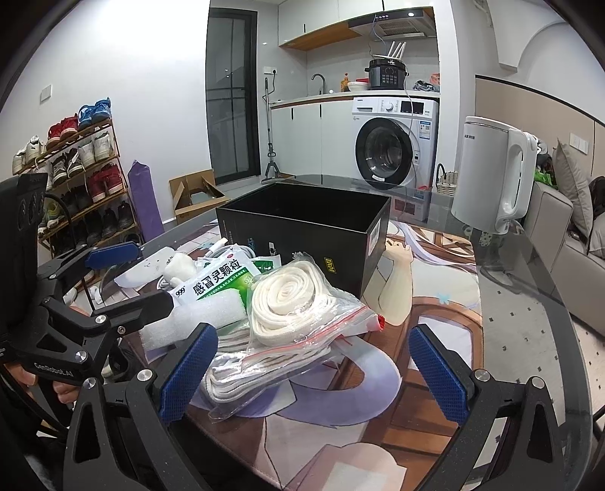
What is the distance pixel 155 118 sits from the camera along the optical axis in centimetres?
100.9

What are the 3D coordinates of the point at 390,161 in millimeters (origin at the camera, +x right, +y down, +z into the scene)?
(530, -699, 1445)

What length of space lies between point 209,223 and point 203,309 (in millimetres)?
297

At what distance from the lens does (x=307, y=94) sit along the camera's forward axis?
7.338 ft

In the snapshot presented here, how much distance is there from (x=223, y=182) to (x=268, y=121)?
83.5 cm

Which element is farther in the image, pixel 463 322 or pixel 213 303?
pixel 463 322

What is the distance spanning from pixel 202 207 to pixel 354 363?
1245 mm

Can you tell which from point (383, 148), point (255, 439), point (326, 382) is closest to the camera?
point (255, 439)

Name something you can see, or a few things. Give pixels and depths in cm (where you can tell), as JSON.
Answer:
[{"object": "white foam wrap", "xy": [192, 317], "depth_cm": 14.5}, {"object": "patterned mat", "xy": [431, 321]}, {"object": "shoe rack", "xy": [79, 177]}, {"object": "white electric kettle", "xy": [494, 173], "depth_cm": 30.8}, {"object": "open black box", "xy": [303, 223], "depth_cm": 20.2}]

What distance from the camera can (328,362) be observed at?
0.537 feet

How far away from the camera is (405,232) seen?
34.7cm

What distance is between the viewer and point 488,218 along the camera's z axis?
1.160 ft

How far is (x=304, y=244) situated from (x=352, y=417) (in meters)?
0.150

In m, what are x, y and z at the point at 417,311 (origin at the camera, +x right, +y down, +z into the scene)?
(0.100, 0.048, 0.204)

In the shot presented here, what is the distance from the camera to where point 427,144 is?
111.6cm

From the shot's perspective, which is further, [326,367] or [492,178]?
[492,178]

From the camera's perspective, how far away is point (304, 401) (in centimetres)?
13.7

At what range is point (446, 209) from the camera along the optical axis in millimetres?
464
